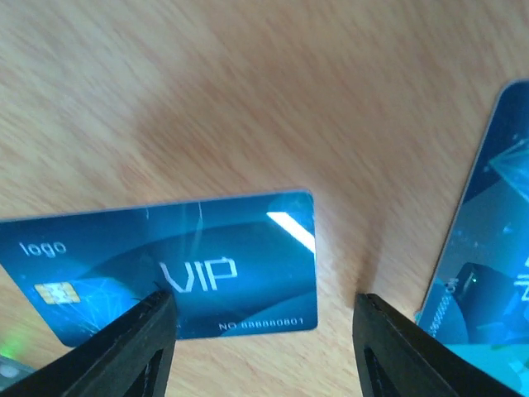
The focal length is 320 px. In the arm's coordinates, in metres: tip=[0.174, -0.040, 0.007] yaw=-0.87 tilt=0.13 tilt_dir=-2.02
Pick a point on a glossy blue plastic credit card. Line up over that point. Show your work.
Glossy blue plastic credit card: at (234, 258)
Spot straight below the gripper: (263, 304)
Error right in the image ≈ -0.008 m
Error up in the image ≈ 0.018 m
Image right, in the arm's axes = (cos(yaw), sin(yaw)) = (cos(-0.87), sin(-0.87)) = (0.645, -0.764)
Image up, in the arm's axes = (-sin(yaw), cos(yaw)) = (0.764, 0.645)
Move = error right × image right + error up × image up = -0.008 × (0.645, -0.764) + 0.018 × (0.764, 0.645) = (0.009, 0.018) m
New position = tip + move = (0.174, -0.040) + (0.009, 0.018) = (0.183, -0.022) m
Distance to move = √(0.009² + 0.018²) = 0.02012 m
Lined up to begin with (within 0.02 m)? 0.02012 ≥ 0.02, so no
